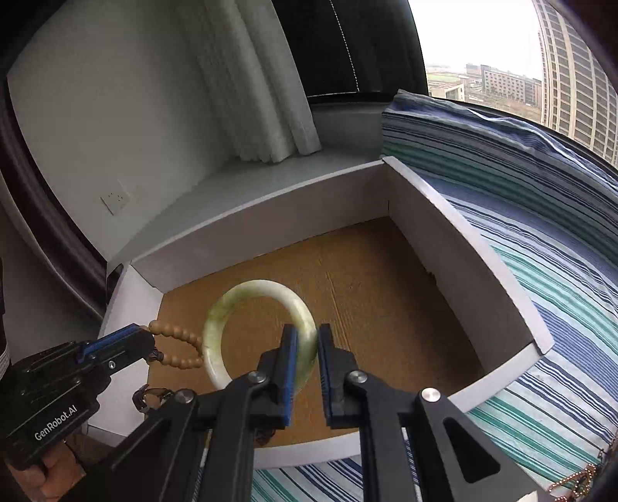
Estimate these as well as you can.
(1) From this vantage point, how far off is the spot at (443, 109), in centimetres?
Solution: 35.6cm.
(2) Find the distance between the spot at (131, 294) and the camera. (in centimetres)
Solution: 31.6cm.
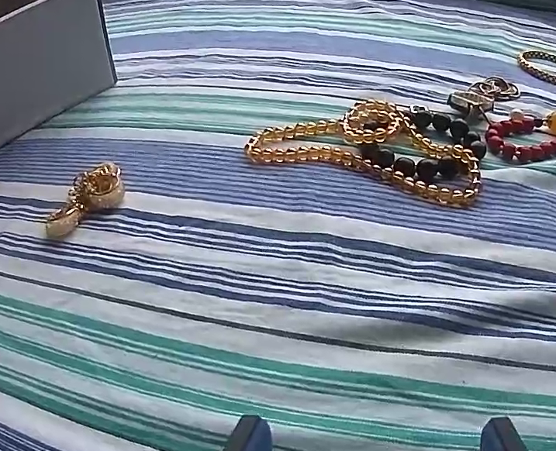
(3) From this vantage point, how far off is the spot at (182, 450), in centimetres?
Solution: 15.9cm.
(4) Find the distance between the spot at (40, 379) and the camera. (in centimetres)
Solution: 18.7cm.
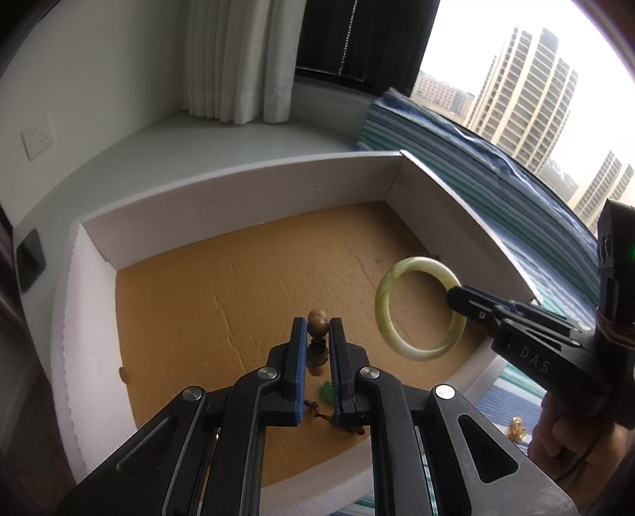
(5) From this vantage point, how far off is the spot at (338, 266), in centimetres?
Solution: 30.7cm.
(6) Find the distance between the spot at (335, 285) and the camera. (in centimetres)
Solution: 28.8cm.
